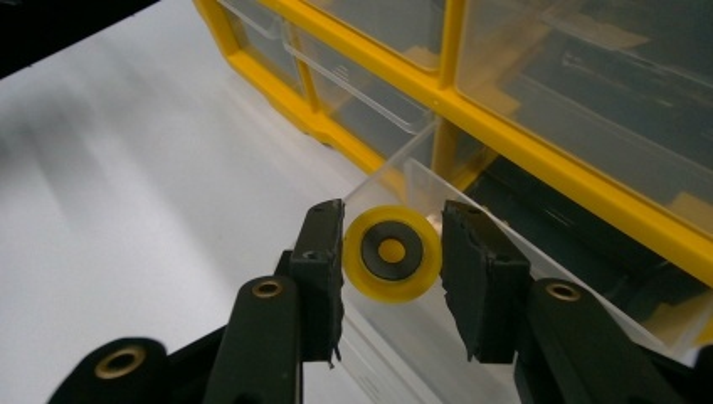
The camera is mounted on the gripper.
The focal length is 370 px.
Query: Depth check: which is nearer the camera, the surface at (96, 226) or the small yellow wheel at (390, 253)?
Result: small yellow wheel at (390, 253)
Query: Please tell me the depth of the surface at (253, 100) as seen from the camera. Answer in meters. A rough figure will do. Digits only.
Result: 0.34
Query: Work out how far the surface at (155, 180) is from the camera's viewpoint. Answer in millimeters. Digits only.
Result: 308
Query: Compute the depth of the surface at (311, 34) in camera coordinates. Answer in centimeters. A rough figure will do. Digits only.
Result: 20
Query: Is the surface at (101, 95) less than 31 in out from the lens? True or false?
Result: True
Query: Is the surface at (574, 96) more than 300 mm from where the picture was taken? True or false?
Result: False
